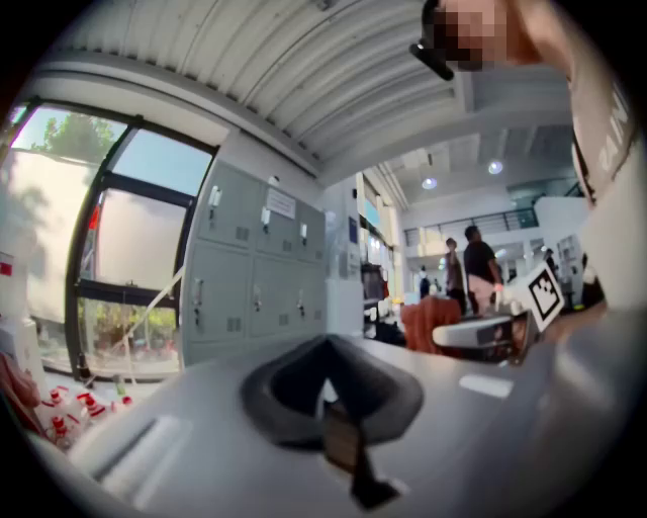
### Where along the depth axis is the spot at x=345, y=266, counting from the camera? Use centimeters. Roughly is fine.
That's 164 centimeters.

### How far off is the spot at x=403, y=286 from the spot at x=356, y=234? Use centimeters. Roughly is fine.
It's about 355 centimeters.

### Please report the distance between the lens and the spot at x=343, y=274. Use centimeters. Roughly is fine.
Estimated at 159 centimeters.

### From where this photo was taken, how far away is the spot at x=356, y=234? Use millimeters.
Approximately 2773 millimeters.

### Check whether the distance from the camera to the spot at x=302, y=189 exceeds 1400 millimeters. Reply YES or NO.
YES

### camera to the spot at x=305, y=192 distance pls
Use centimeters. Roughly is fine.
I'd say 184 centimeters.

